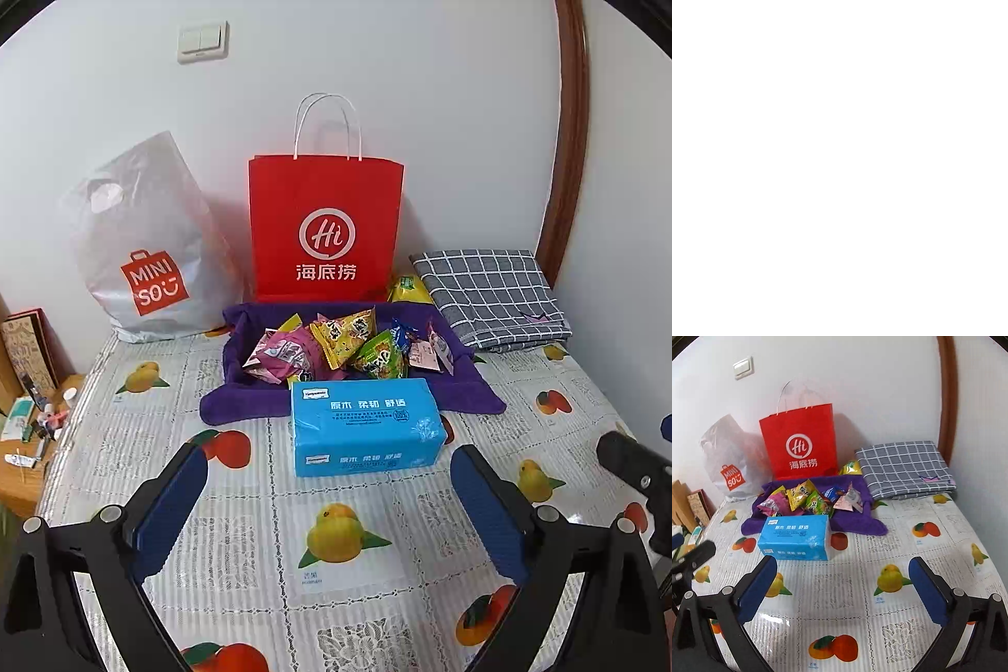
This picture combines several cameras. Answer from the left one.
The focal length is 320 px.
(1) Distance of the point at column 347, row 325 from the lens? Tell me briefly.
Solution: About 39.6 centimeters.
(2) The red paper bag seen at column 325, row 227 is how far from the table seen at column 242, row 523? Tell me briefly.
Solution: About 39.9 centimeters apart.
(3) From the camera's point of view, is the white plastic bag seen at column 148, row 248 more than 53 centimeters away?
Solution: Nope.
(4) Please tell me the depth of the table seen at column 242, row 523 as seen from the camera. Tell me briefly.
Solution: Roughly 25.6 centimeters.
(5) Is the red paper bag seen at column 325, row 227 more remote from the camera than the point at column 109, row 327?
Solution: Nope.
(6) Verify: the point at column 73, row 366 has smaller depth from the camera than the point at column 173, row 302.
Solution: Nope.
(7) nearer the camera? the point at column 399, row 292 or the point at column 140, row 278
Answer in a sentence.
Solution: The point at column 140, row 278 sits closer.
